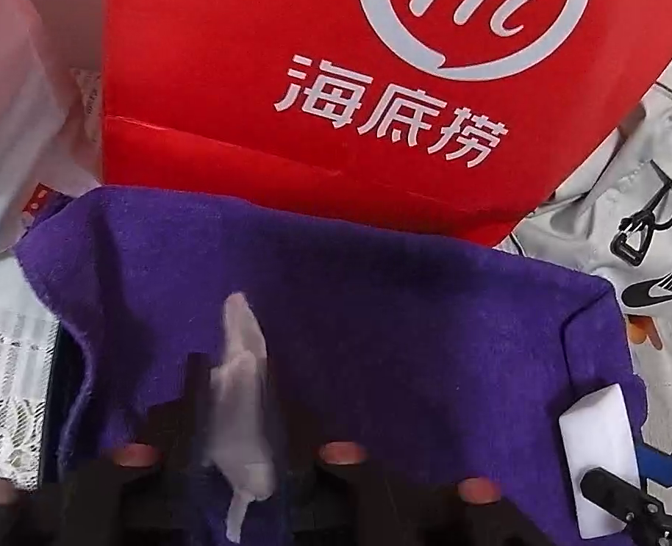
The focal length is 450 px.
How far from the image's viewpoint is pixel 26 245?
125 mm

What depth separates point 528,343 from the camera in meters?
0.265

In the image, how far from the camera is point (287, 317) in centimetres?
19.7

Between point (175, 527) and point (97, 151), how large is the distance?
0.182 metres

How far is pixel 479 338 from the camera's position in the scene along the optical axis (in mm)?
247

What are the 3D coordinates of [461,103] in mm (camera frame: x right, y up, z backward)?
(51, 63, -162)

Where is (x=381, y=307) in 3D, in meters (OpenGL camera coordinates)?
(0.023, -0.017, -0.223)

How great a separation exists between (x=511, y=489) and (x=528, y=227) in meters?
0.176

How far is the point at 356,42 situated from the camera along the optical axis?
13.6 centimetres

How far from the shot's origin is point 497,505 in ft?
0.210

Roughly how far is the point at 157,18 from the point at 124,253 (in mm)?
90

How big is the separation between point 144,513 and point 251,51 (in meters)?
0.136

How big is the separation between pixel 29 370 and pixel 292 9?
16.3cm

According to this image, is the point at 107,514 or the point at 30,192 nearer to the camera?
the point at 107,514

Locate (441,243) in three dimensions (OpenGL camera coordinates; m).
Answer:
(0.053, 0.014, -0.222)

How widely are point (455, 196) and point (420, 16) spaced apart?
9.7 centimetres

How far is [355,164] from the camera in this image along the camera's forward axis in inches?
7.33

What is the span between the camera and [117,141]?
0.165m

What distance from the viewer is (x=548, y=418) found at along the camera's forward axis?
0.811ft

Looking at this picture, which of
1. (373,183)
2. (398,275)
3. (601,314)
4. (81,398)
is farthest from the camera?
(601,314)

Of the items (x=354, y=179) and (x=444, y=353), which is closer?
(x=354, y=179)

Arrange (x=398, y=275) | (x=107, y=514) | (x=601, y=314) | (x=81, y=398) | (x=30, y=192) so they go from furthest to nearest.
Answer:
(x=601, y=314), (x=398, y=275), (x=30, y=192), (x=81, y=398), (x=107, y=514)

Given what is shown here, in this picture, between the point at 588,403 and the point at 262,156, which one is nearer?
the point at 262,156
